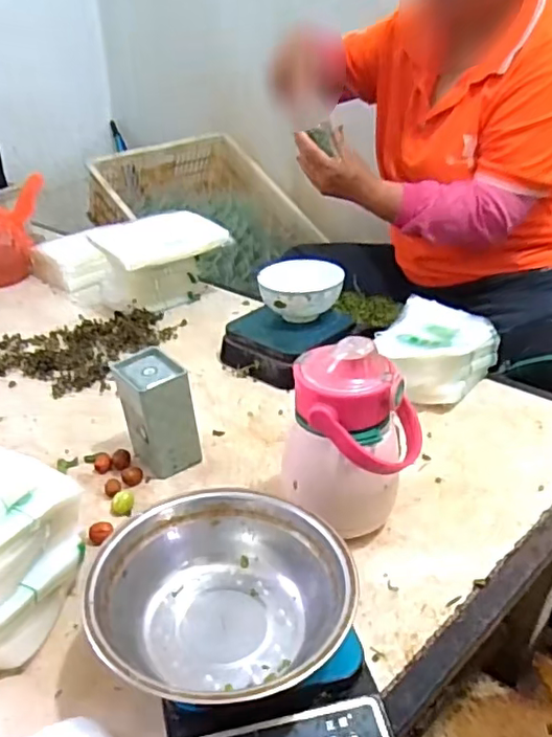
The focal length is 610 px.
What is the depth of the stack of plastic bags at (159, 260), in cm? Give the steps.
Opposite edges: (88, 238), (232, 239)
True size ≈ 25.4 cm
Size in the image = √((232 - 88)² + (239 - 238)²) = 144 px
Depth = focal length · true size / size in the image = 610 · 25.4 / 144 = 107.6 cm
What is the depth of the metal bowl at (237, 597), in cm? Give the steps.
Opposite edges: (83, 597), (357, 597)
True size ≈ 20.6 cm
Size in the image = 357 - 83 = 274 px
Depth = focal length · true size / size in the image = 610 · 20.6 / 274 = 45.9 cm
